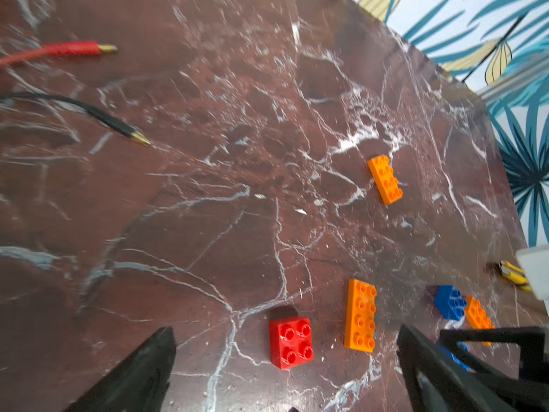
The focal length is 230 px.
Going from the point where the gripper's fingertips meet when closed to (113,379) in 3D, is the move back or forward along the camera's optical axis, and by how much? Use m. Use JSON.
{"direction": "back", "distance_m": 0.027}

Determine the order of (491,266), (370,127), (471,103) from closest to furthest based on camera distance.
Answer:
(370,127) → (491,266) → (471,103)

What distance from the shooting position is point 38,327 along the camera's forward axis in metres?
0.146

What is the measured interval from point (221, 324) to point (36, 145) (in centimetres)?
18.0

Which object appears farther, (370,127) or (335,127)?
(370,127)

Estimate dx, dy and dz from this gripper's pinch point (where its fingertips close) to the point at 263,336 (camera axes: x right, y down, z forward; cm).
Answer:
(-1.4, 5.6, 10.7)

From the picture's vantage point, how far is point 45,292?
5.95 inches

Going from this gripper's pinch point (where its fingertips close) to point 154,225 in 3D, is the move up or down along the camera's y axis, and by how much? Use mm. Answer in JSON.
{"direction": "up", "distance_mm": 36}

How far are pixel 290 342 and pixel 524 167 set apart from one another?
775 millimetres

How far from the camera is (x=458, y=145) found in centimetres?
48.6

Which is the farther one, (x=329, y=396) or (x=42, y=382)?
(x=329, y=396)

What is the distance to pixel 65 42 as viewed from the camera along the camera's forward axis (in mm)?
192

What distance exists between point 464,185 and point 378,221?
11.34 inches

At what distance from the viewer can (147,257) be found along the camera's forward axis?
17.9 centimetres

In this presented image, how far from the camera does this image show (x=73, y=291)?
15.6 cm

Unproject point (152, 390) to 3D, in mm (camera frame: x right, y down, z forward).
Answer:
(-43, 61, 84)

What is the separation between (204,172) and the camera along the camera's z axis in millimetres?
216

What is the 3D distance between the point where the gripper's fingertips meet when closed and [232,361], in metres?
0.119

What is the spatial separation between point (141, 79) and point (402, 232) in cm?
35.3

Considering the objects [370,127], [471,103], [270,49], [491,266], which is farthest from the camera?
[471,103]

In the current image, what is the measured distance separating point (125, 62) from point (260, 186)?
157 mm

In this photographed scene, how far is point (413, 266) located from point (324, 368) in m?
0.190

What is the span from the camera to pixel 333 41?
364 millimetres

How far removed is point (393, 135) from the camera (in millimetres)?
376

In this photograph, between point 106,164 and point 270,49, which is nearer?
point 106,164

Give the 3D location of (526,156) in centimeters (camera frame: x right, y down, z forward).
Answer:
(66.1, -12.2, 57.1)

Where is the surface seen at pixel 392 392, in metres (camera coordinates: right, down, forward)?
(0.130, 0.193, 0.248)
